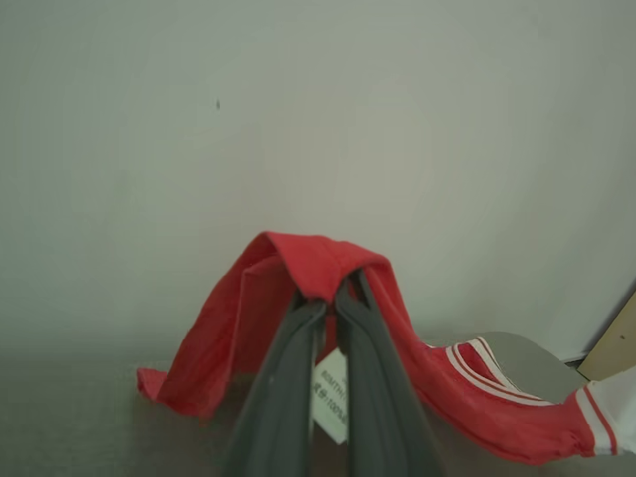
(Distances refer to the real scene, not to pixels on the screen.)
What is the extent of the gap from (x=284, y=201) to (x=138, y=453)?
12.18 inches

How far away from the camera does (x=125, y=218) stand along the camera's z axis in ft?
1.202

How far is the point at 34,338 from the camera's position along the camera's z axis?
1.247 feet

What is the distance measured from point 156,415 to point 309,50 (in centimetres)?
39.0

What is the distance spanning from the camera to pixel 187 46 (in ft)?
1.039

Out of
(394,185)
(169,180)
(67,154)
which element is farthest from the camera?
(394,185)

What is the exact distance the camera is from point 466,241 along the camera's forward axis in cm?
63.7

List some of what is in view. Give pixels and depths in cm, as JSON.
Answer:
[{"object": "pale wall", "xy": [233, 133], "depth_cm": 37.5}]

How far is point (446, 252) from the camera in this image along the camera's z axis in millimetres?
631

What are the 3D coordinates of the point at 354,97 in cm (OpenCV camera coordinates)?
(4.8, -18.6, 42.0)

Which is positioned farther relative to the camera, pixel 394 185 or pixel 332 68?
pixel 394 185

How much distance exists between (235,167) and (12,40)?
0.739ft

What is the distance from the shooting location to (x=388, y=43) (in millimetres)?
407

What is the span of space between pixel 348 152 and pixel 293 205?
10.8 cm

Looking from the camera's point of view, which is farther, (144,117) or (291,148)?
(291,148)

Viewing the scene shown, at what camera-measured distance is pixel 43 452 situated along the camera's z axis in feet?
0.631

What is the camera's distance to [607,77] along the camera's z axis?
605 mm

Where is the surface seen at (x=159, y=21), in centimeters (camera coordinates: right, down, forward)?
(-15.2, -20.7, 29.9)
